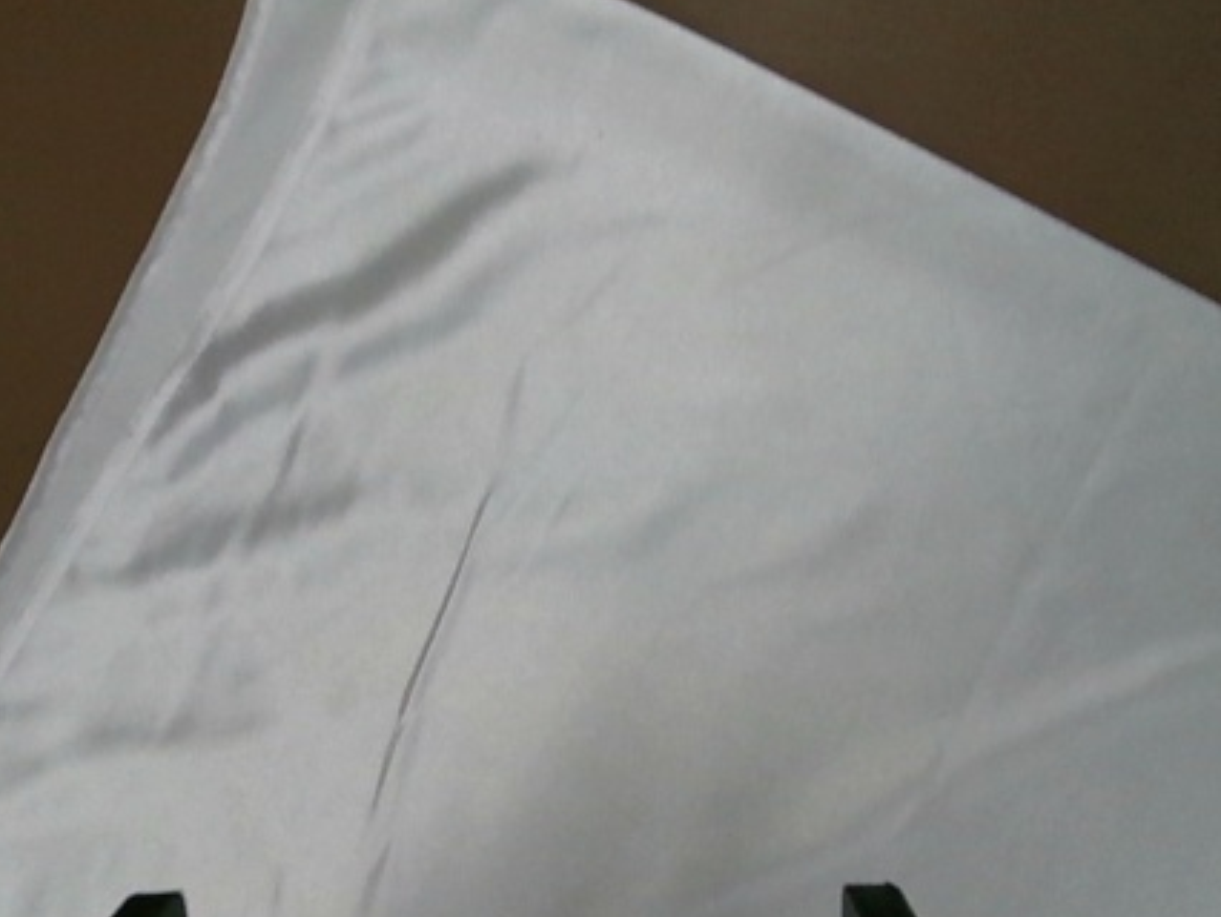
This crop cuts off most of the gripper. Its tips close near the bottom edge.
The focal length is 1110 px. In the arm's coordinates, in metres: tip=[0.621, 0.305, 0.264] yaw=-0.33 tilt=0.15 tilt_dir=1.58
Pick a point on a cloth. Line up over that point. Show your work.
Cloth: pixel (760, 522)
Going straight down, the gripper lands at: (591, 665)
Error right in the picture ≈ 0.066 m
Error up in the picture ≈ 0.054 m
Picture right, in the arm's axes = (cos(yaw), sin(yaw)) = (cos(-0.33), sin(-0.33)) = (0.946, -0.324)
Picture up, in the arm's axes = (-sin(yaw), cos(yaw)) = (0.324, 0.946)
Move = error right × picture right + error up × picture up = 0.066 × (0.946, -0.324) + 0.054 × (0.324, 0.946) = (0.080, 0.030) m
New position = tip + move = (0.621, 0.305) + (0.080, 0.030) = (0.701, 0.335) m
Length of the move = √(0.080² + 0.030²) = 0.085 m
Already lined up (within 0.02 m)? 0.085 ≥ 0.02, so no
